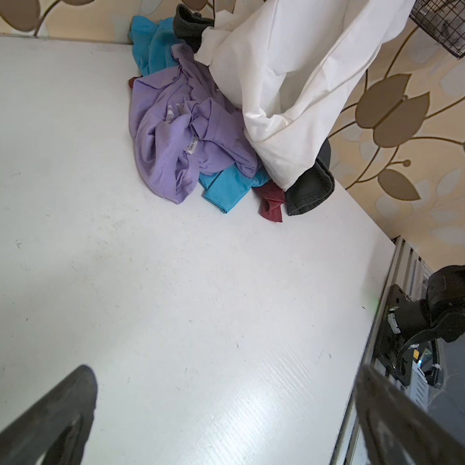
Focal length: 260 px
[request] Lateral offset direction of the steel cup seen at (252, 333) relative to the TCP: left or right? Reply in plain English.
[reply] I can't spot any steel cup.
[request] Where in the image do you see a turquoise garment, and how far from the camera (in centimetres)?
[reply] (229, 187), 43.0 cm
